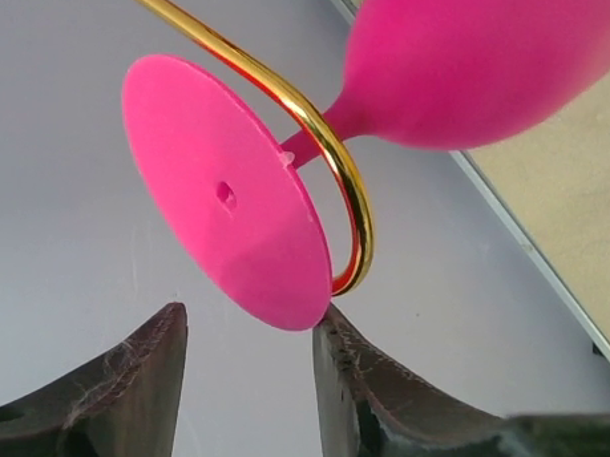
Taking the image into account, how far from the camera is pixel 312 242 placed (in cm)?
10.3

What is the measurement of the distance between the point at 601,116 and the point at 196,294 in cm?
29.5

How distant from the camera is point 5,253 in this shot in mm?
328

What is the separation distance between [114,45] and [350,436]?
424mm

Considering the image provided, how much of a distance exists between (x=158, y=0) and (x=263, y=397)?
11.55 inches

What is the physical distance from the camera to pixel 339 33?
50.7cm

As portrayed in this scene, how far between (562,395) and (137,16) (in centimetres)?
48.4

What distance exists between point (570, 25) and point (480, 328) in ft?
1.07

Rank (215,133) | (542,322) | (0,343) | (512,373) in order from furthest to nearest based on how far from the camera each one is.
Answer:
(542,322)
(512,373)
(0,343)
(215,133)

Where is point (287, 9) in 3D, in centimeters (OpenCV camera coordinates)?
(-1.7, -21.3, 49.9)

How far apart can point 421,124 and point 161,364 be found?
98 millimetres

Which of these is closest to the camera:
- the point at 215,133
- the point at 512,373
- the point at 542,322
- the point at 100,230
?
the point at 215,133

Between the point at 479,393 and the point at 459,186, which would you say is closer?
the point at 479,393

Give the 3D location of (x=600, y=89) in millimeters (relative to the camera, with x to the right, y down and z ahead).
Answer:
(187, -88, 334)

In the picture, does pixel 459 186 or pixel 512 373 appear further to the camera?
pixel 459 186

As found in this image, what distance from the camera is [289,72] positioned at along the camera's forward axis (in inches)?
18.56

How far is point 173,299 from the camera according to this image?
0.36 metres

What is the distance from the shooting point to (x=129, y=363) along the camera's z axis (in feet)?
0.31

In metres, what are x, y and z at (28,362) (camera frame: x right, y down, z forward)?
(-0.171, 0.083, 0.309)

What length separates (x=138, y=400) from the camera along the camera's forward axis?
0.09 meters

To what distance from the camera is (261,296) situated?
0.422 feet

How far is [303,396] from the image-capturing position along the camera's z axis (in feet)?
1.20

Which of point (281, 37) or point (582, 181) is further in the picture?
point (281, 37)
